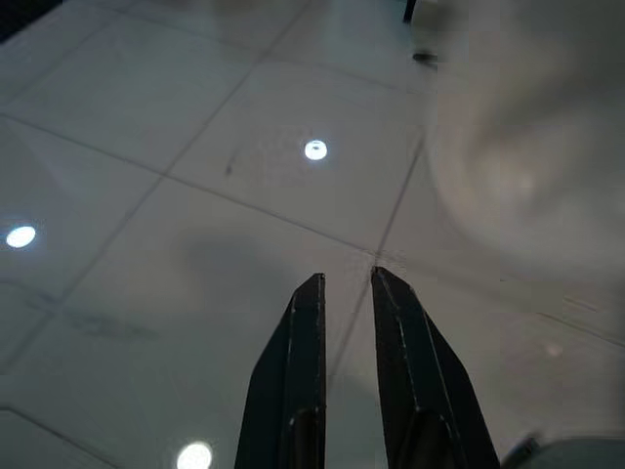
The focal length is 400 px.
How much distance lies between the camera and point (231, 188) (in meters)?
0.99

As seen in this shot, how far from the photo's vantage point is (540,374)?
32.05 inches

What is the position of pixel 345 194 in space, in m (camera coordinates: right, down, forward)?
(0.073, -0.101, 0.998)

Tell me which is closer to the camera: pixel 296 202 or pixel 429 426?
pixel 429 426

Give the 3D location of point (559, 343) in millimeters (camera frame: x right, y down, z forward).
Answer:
(512, 228, 838)

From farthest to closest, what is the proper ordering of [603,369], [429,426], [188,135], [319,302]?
[188,135], [603,369], [319,302], [429,426]

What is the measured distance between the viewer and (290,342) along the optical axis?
80mm

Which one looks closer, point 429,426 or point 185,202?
point 429,426

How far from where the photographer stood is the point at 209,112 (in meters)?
1.16

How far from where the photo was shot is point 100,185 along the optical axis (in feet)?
3.19

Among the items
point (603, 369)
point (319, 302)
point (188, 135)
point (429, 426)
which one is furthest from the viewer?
point (188, 135)

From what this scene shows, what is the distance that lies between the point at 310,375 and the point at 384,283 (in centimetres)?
3.3

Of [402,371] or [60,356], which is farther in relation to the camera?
[60,356]

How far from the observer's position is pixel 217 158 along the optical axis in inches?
41.35

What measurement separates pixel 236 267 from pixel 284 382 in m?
0.82

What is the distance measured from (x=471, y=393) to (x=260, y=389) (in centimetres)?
3.8

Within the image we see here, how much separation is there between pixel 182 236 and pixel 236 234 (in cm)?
12.4

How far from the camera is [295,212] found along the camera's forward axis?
0.95m

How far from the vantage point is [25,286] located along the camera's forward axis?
864mm

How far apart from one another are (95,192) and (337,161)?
0.60 m

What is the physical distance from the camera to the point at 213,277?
34.07 inches

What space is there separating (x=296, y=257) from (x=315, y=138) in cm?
38.7

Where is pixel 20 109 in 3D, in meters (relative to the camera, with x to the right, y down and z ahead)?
(-0.859, -0.365, 1.158)
